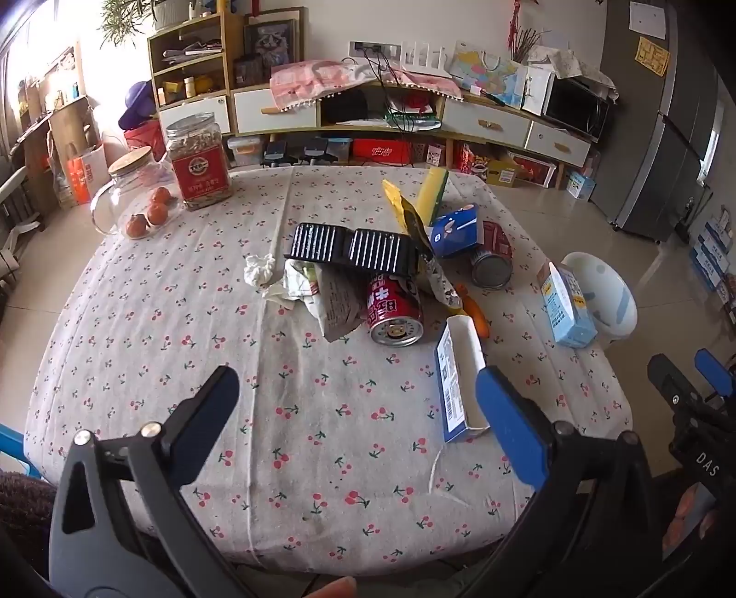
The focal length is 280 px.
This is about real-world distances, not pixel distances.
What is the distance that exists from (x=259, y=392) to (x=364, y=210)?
0.982 ft

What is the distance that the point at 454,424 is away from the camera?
0.593 ft

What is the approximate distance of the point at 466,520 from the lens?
6.00 inches

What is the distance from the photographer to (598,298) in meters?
0.423

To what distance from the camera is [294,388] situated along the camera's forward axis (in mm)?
232

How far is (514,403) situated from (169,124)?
1504 millimetres

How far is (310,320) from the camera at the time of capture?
0.928 feet

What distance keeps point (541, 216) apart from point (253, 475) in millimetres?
1393

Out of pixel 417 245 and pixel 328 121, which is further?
pixel 328 121

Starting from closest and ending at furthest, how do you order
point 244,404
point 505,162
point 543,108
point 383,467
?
point 383,467, point 244,404, point 543,108, point 505,162

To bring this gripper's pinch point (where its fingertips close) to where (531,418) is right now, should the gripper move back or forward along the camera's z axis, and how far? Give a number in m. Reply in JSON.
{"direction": "back", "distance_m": 0.063}

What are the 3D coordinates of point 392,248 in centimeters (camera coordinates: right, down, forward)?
(2.8, -3.2, 21.9)

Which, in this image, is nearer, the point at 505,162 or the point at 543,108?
the point at 543,108

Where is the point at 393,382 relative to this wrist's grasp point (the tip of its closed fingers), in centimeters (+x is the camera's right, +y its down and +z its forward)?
(3.4, 4.8, 11.0)

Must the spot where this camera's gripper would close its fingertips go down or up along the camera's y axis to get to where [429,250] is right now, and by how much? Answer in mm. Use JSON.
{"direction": "up", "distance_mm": 74}

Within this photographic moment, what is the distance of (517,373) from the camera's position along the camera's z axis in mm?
242

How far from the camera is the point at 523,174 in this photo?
129.1cm

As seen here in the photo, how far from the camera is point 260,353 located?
24.8cm

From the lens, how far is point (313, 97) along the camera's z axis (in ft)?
3.151

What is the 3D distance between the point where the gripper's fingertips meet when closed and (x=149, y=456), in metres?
0.098

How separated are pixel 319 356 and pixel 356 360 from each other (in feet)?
0.115

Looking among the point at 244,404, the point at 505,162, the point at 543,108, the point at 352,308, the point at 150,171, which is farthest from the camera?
the point at 505,162

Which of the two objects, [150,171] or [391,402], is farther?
[150,171]

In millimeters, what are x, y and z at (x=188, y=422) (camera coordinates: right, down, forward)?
(-49, 39, 66)

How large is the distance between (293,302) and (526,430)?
0.258m

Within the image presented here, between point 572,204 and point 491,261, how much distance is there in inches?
60.56

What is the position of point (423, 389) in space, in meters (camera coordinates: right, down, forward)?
(0.060, 0.089, 0.236)
